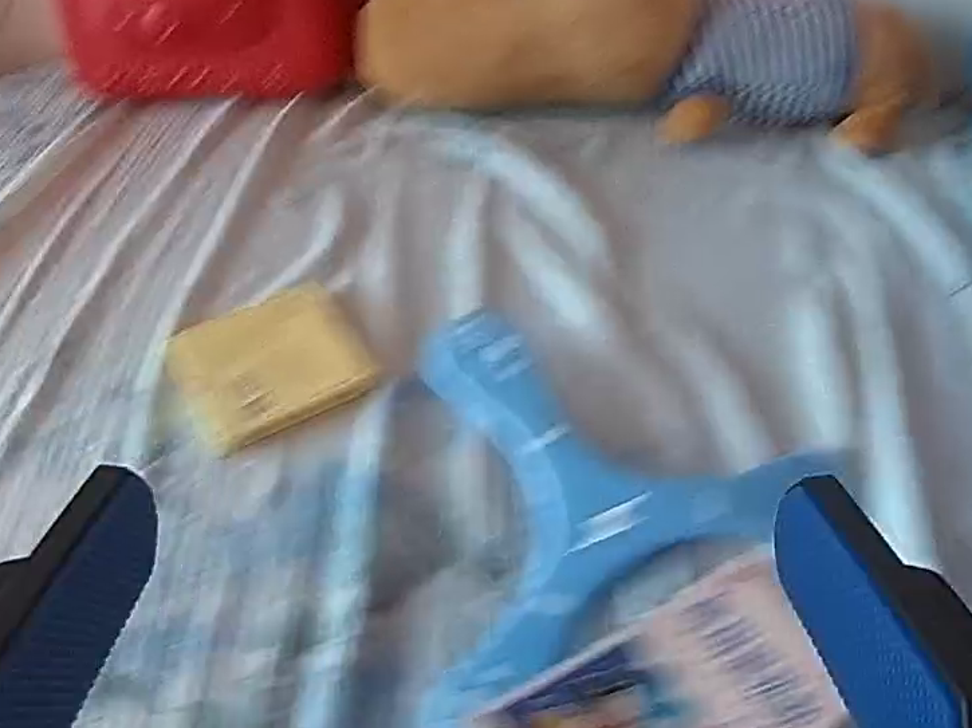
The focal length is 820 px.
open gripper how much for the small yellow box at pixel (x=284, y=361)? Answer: Roughly 11.0 cm.
